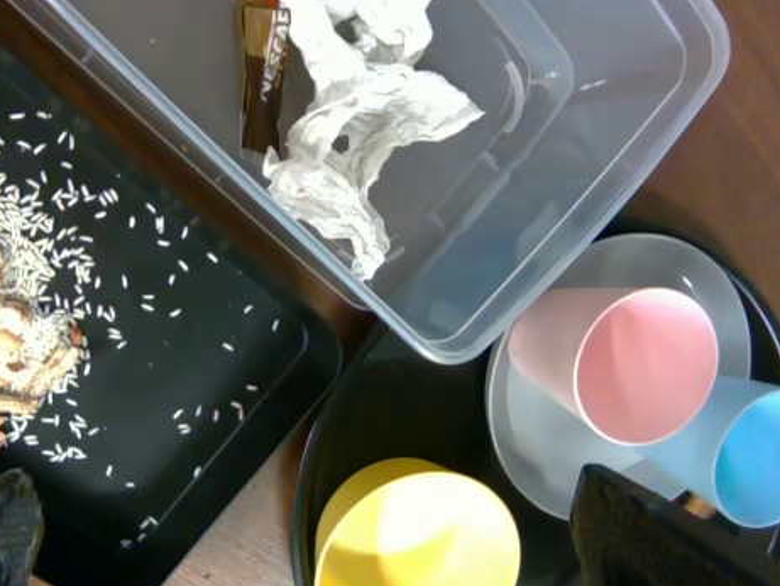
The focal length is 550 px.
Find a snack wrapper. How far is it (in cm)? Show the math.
Location: (261, 73)
Endpoints: (239, 77), (283, 77)
Apparent size = 283 − 239 = 44 px
Physical size ≈ 2.1 cm
Distance = focal length × physical size / apparent size = 550 × 2.1 / 44 = 26.2 cm
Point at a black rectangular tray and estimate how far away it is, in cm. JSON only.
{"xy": [261, 378], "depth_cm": 31.5}
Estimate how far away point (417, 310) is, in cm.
28.1
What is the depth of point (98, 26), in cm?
26.6
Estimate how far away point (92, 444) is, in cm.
30.0
